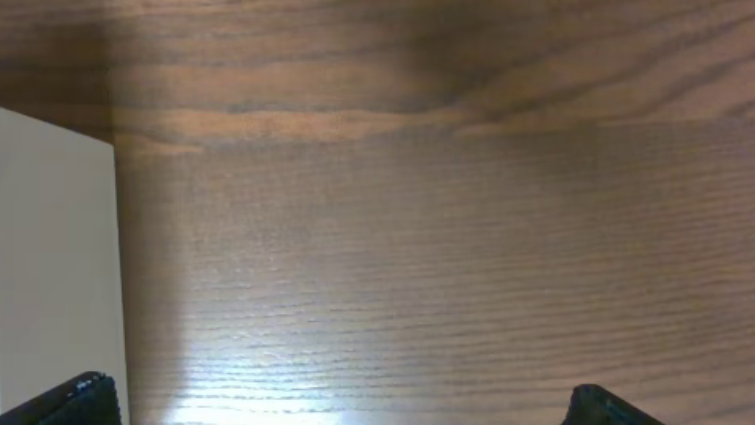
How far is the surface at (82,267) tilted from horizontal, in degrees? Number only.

90

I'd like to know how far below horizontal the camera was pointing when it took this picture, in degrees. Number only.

87

